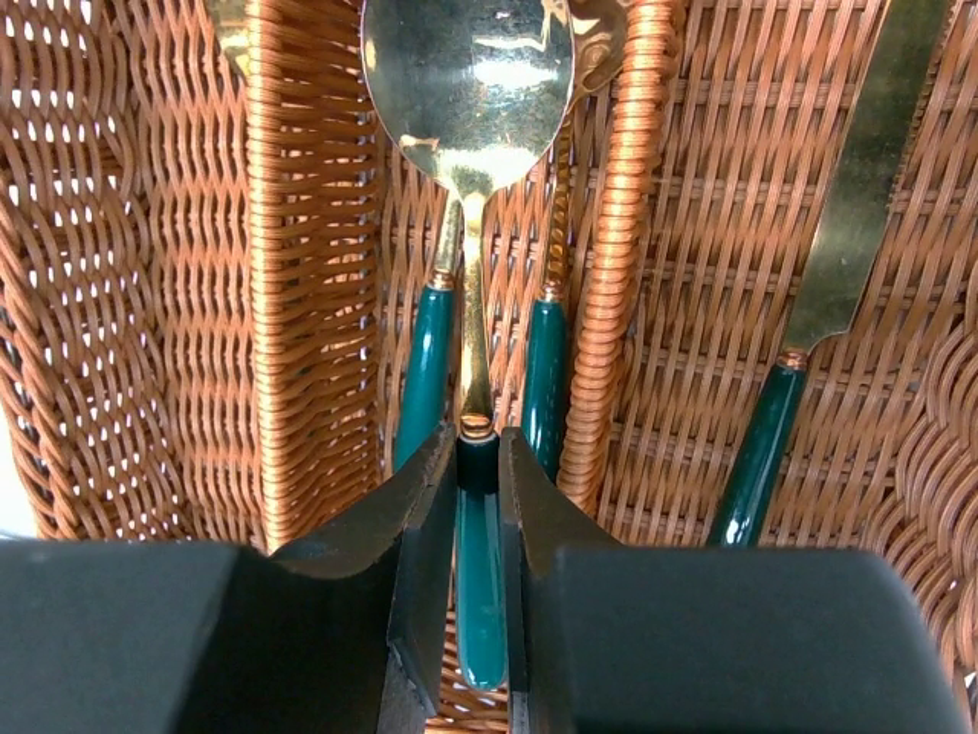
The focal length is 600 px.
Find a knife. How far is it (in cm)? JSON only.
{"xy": [850, 230], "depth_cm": 15.6}
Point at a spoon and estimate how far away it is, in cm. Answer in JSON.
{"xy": [469, 80], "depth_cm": 11.4}
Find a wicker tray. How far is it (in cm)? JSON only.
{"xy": [216, 243], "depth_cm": 21.7}
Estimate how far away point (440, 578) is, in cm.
10.8
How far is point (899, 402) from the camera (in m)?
0.169
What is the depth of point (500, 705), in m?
0.209
